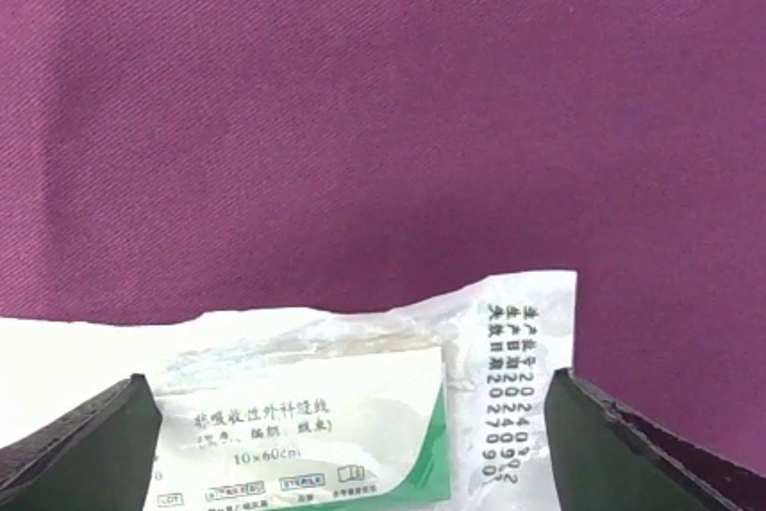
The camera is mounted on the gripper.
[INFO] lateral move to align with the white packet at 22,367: left 6.3 cm
